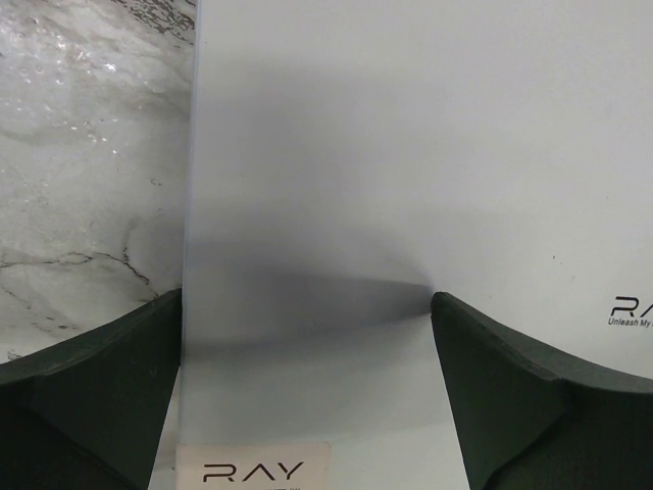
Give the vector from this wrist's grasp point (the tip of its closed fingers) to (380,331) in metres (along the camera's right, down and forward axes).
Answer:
(0.026, 0.012, 0.003)

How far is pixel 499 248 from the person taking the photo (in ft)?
0.495

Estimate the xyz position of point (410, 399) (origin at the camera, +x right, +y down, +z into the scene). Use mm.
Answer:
(33, 61, 163)

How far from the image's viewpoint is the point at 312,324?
5.78 inches

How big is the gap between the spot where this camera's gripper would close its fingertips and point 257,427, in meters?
0.055

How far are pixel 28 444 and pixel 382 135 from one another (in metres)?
0.118

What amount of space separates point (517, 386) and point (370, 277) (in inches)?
2.69

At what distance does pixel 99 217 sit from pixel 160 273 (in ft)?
0.099

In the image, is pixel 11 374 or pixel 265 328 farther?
pixel 265 328

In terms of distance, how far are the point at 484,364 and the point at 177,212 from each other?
0.393 ft

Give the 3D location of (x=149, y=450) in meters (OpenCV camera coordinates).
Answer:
(-0.052, 0.058, 0.114)

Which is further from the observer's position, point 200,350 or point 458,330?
point 200,350

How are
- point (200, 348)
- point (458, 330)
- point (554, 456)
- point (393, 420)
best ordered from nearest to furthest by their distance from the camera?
point (554, 456) → point (458, 330) → point (200, 348) → point (393, 420)

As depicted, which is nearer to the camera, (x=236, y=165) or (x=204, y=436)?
(x=236, y=165)

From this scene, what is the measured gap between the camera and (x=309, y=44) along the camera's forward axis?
0.121 m

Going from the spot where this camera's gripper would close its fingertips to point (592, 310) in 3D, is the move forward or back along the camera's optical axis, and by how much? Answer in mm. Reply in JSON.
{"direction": "forward", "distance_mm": 19}

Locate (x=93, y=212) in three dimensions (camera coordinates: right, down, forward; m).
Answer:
(-0.086, -0.014, 0.145)

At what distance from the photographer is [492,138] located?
13.9cm

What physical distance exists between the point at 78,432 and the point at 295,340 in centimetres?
7.7

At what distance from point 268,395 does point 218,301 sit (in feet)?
0.141

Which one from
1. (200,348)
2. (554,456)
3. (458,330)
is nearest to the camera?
(554,456)

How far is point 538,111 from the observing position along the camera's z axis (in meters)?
0.141

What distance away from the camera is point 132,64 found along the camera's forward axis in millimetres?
134

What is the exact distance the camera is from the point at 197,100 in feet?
0.391

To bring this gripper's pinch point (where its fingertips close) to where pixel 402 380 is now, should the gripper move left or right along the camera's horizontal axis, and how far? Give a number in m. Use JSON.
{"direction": "right", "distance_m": 0.036}

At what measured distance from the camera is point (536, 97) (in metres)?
0.139

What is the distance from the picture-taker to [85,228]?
145 mm
